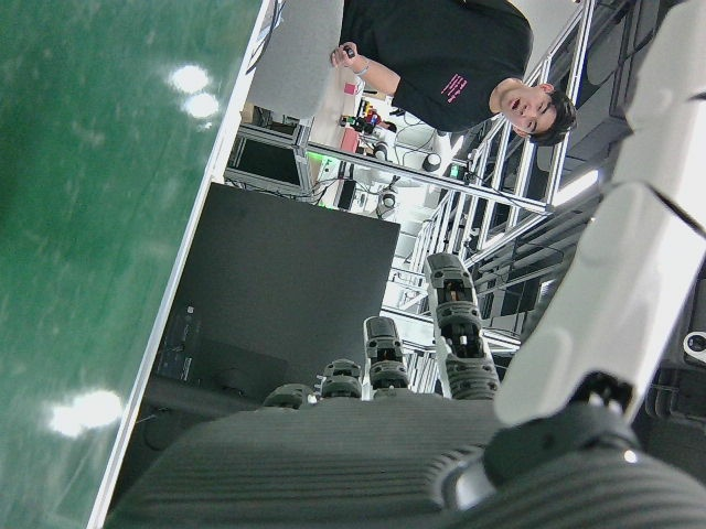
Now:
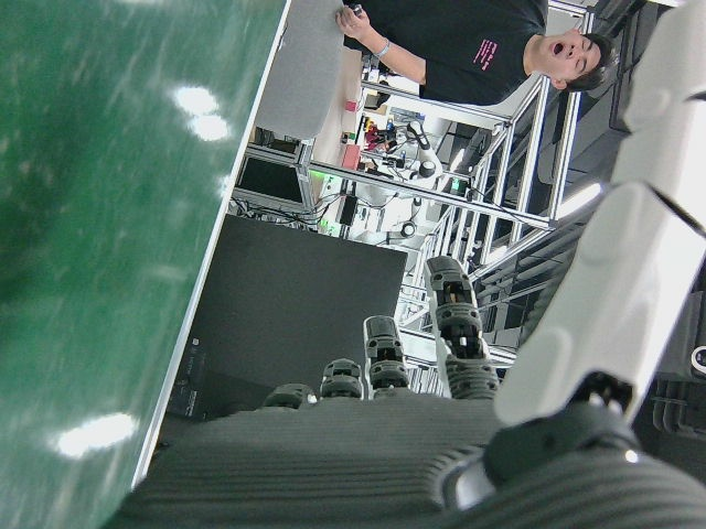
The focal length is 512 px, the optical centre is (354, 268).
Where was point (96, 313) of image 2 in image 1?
[89, 225]
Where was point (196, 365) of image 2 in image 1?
[191, 333]
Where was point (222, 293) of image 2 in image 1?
[217, 262]
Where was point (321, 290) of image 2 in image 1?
[315, 260]
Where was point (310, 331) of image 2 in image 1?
[303, 300]
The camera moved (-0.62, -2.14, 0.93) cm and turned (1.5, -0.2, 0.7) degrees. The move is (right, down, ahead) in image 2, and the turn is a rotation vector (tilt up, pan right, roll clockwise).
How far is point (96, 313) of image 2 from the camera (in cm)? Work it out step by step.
In image 1: (89, 225)
Lens distortion: small
Without the rotation = (89, 225) rotated by (-1.5, 0.2, -0.7) degrees = (91, 242)
Shift in y = 242 - 313 = -71 px
Pixels from centre = 242 - 268 = -26 px
Depth = (focal length * move down - pixels from centre * move ahead) / shift = (512 * (-2.14) - (-26) * 0.93) / (-71) = (-1095.68 - (-24.18)) / (-71) = -1071.5 / (-71) = 15.1 cm
